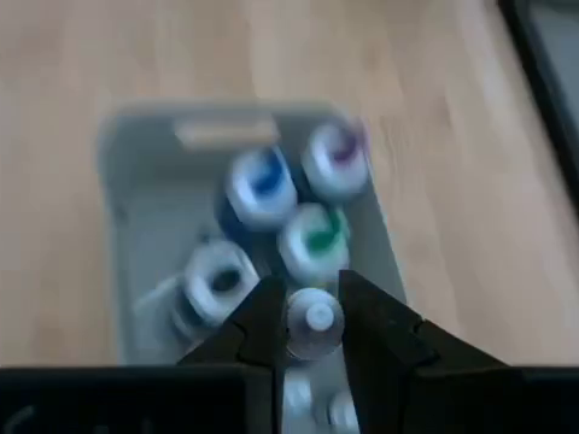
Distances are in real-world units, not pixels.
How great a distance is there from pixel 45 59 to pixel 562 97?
47.2cm

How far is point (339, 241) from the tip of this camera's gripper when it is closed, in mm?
84

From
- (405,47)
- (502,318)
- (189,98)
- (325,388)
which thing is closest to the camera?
(325,388)

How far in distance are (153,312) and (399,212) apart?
198mm

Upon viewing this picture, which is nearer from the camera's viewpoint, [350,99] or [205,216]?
[205,216]

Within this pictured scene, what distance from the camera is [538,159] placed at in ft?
1.281

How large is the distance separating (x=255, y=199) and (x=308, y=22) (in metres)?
0.242

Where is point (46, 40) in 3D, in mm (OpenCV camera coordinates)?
(-172, -125, 269)

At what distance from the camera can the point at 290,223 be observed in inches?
7.50

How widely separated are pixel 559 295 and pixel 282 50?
31.3 centimetres

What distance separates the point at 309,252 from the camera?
0.608 ft

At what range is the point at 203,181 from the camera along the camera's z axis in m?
0.269

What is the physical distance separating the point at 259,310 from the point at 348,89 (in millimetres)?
298

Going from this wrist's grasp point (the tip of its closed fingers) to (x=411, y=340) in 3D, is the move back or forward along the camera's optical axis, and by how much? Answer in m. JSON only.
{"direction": "back", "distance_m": 0.042}

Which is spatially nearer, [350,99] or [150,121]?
[150,121]

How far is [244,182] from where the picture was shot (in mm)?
185

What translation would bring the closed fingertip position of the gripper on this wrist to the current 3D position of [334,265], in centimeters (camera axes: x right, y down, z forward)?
(1.5, 0.4, 8.0)

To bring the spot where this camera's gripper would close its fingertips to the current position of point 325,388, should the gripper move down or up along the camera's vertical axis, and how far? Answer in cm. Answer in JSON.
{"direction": "down", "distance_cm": 8.8}

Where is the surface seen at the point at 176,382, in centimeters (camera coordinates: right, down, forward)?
(-1.0, 1.5, 3.5)

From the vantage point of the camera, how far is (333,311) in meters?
0.090

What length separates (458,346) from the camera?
66mm

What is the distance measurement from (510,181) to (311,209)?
0.258 meters

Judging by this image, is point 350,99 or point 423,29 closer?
point 350,99

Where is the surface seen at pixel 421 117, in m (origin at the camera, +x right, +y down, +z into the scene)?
(0.119, -0.090, 0.359)

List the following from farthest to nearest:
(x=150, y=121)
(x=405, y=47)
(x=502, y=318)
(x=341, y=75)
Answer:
(x=405, y=47), (x=341, y=75), (x=502, y=318), (x=150, y=121)

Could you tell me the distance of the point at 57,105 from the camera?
0.256 m

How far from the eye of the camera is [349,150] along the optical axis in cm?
20.0
